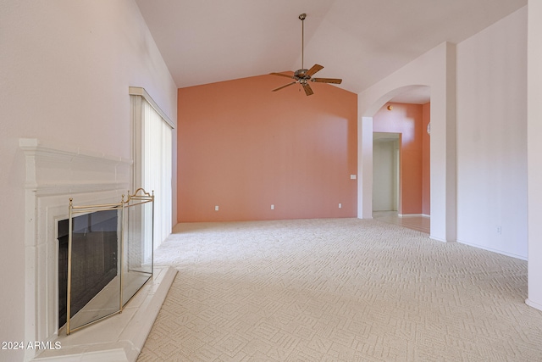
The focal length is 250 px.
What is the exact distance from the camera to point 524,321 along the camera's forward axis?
189cm

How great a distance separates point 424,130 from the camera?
764cm

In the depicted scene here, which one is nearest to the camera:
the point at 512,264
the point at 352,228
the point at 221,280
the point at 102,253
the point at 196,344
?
the point at 196,344

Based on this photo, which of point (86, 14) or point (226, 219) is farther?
point (226, 219)

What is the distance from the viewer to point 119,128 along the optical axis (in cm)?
260

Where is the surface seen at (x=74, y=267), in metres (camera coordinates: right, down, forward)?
(-1.30, 0.57, 1.68)

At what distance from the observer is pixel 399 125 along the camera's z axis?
7582 mm

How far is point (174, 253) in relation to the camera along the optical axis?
3.68 meters

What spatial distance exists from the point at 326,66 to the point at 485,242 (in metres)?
4.79

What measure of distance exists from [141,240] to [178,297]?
26.7 inches

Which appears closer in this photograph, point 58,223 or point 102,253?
point 58,223

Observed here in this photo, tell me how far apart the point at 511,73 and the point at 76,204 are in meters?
5.44

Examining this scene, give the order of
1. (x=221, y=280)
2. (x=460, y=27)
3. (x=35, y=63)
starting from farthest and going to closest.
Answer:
1. (x=460, y=27)
2. (x=221, y=280)
3. (x=35, y=63)

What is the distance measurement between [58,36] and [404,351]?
2928 millimetres

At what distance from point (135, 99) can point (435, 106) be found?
4.87 metres

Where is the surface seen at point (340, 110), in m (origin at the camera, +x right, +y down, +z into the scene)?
(1.94, -1.98, 7.14)

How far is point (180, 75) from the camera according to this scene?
5.47 metres

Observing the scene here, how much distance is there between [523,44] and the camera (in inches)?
138

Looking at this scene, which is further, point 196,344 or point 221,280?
point 221,280

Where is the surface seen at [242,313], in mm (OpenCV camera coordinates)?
(-229, 1064, 2043)

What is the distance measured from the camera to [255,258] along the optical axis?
3.50 meters

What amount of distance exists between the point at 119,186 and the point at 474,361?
3.01 metres

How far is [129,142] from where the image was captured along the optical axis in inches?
114
